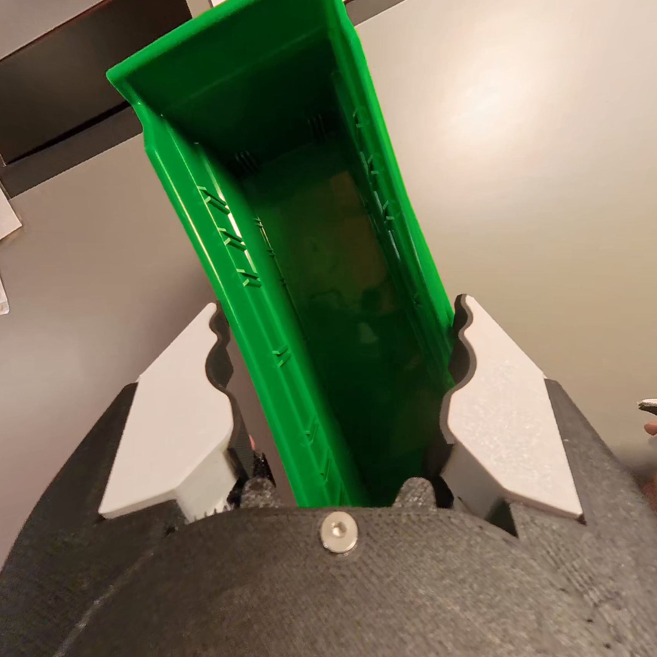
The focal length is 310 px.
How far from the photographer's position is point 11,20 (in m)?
0.328

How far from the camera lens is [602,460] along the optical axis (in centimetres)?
6.3

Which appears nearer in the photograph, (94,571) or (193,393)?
(94,571)

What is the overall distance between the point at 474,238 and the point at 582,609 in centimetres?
29.5

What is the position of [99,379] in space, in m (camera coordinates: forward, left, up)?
(0.363, 0.261, -0.057)

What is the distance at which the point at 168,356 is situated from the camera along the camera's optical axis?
0.095 meters

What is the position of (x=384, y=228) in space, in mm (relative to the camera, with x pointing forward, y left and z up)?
(175, -33, 58)

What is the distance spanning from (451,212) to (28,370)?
50.3 cm

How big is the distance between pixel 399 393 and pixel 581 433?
0.158 m

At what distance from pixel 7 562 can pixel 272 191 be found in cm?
21.8

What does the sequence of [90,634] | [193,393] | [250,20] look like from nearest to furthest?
[90,634], [193,393], [250,20]

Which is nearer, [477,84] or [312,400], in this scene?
[312,400]

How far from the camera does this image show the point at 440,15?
0.888ft

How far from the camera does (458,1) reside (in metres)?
0.267

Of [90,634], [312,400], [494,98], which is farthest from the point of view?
[494,98]

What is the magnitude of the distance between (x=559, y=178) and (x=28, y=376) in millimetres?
604

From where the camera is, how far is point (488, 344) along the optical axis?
96 mm

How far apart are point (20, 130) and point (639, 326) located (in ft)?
2.161

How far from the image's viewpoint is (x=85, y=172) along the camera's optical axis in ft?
1.105

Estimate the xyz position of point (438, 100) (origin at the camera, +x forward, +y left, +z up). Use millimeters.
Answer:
(279, -103, 212)

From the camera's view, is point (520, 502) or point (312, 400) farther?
point (312, 400)

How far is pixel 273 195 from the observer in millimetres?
222

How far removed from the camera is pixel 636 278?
27.1cm
